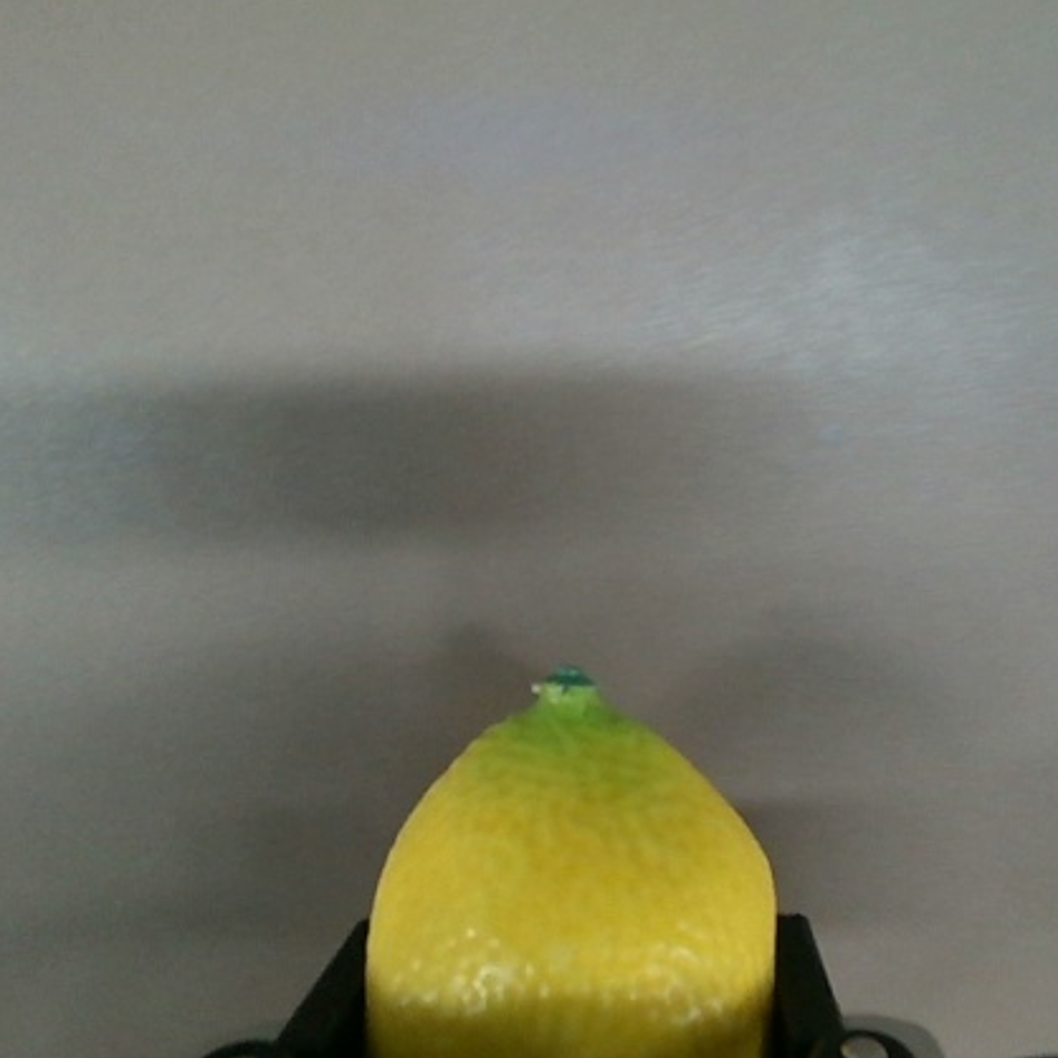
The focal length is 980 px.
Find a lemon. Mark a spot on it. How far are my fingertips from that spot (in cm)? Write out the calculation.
Where the fingertips would meet: at (581, 955), depth ≈ 16.4 cm
Lemon: at (570, 950), depth ≈ 11.4 cm
Ahead = object depth - fingertip depth = 11.4 - 16.4 = -5.0 cm
Right of the fingertips ≈ 0.2 cm
Down from the fingertips ≈ -1.9 cm
Distance = √(ahead² + right² + down²) = √((-5.0)² + 0.2² + (-1.9)²) = 5.4 cm
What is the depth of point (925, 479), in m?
0.187
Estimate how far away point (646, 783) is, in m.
0.133
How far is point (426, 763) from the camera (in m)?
0.196
